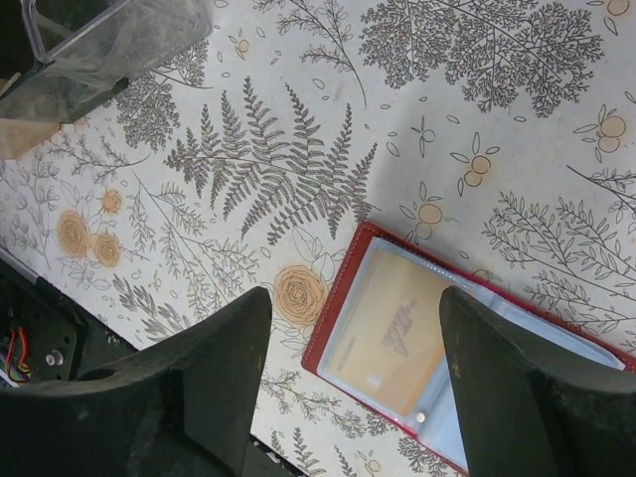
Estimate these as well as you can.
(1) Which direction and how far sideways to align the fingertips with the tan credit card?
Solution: 0.017 m to the right, approximately.
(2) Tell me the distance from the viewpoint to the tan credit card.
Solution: Estimated at 0.245 m.
